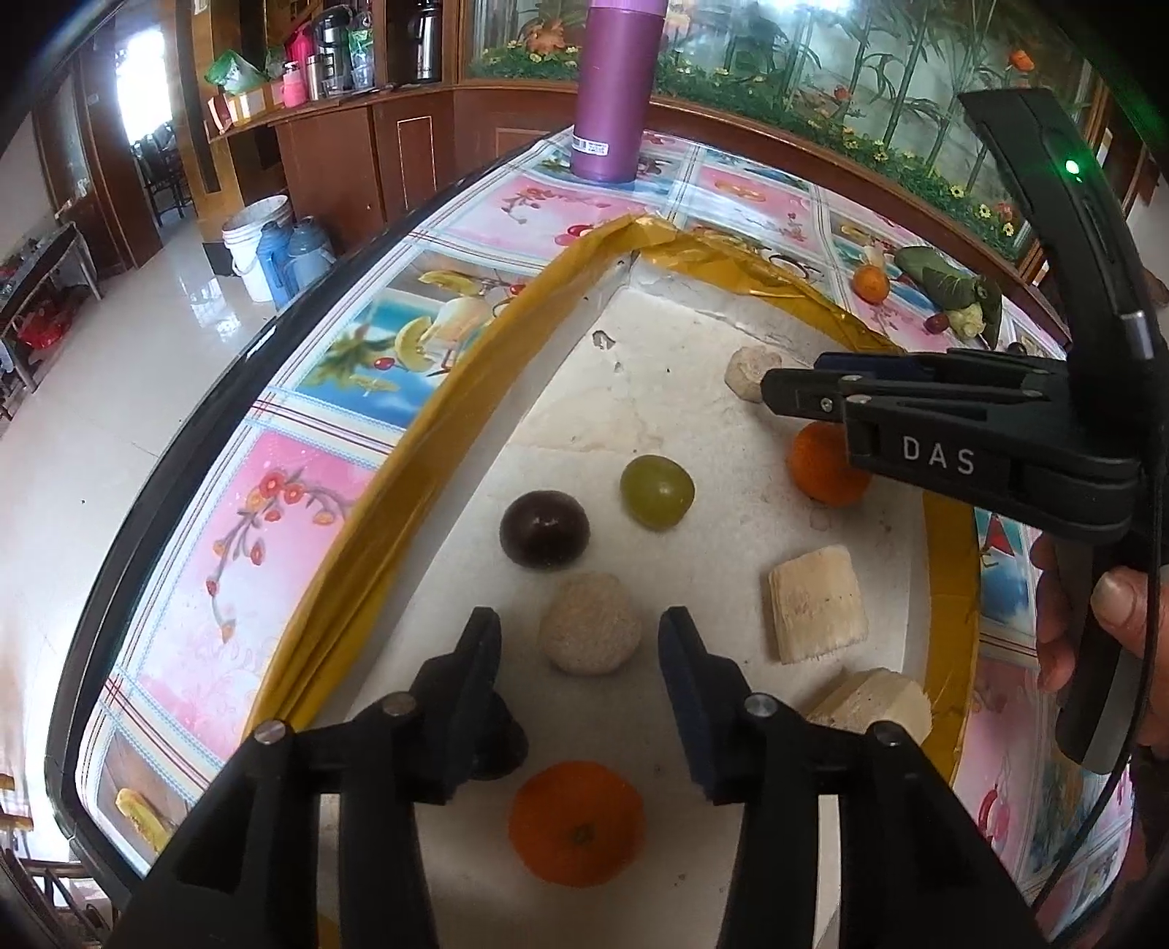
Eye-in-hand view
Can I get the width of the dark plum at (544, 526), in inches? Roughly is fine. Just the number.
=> 1
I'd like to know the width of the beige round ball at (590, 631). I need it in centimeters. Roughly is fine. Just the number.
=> 3
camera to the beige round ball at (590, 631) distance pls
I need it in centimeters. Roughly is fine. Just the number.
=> 12
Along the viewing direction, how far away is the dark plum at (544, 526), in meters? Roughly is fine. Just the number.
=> 0.13
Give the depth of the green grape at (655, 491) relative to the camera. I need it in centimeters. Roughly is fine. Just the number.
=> 14
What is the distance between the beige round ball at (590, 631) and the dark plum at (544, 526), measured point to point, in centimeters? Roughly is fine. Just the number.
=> 3
